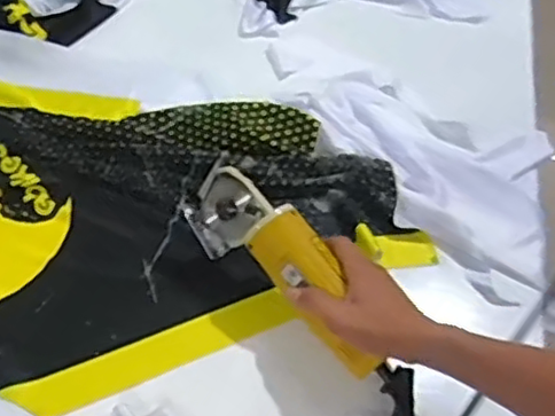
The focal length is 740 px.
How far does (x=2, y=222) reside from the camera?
80.4 cm

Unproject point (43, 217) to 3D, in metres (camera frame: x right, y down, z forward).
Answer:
(-0.266, 0.011, 0.813)

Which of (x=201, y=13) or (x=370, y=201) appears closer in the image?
(x=370, y=201)

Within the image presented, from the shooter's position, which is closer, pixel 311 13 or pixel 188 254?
pixel 188 254

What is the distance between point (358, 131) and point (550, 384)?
16.41 inches

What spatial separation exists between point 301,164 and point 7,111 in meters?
0.384

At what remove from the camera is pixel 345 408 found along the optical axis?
70.7 cm

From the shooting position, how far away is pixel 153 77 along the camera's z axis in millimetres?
1010

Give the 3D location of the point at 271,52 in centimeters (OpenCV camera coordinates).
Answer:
(-0.9, -21.8, 103.2)

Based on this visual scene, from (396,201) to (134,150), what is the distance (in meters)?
0.309

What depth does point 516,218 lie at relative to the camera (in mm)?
879

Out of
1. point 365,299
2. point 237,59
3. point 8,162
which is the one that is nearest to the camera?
point 365,299

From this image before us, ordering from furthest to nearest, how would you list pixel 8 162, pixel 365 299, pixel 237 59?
pixel 237 59
pixel 8 162
pixel 365 299

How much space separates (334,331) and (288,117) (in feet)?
1.047

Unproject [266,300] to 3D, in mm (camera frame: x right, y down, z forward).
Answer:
(-12, 93, 750)

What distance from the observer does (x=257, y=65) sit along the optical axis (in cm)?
102.0

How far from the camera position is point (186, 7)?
1.092m

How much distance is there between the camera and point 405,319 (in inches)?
26.19

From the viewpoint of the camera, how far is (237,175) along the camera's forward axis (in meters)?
0.740

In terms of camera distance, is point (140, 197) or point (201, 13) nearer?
point (140, 197)

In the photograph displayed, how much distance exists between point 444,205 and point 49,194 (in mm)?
453

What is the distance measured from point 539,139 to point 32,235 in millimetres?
620

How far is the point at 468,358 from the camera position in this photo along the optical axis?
0.628m
